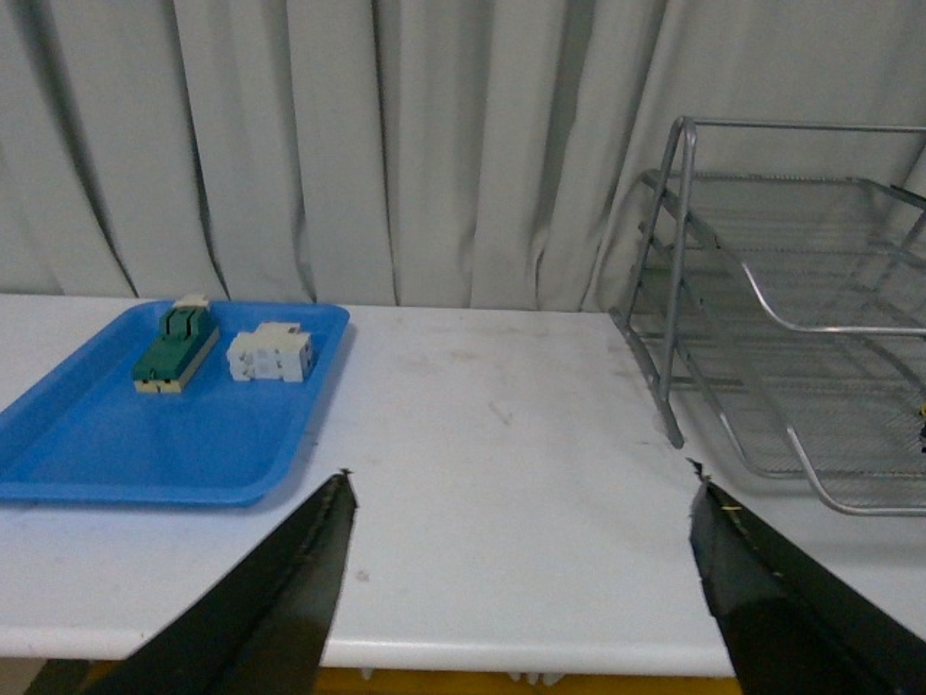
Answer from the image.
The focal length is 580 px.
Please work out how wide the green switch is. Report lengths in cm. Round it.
5 cm
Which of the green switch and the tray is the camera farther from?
the green switch
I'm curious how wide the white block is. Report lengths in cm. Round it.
8 cm
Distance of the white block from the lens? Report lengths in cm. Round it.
57 cm
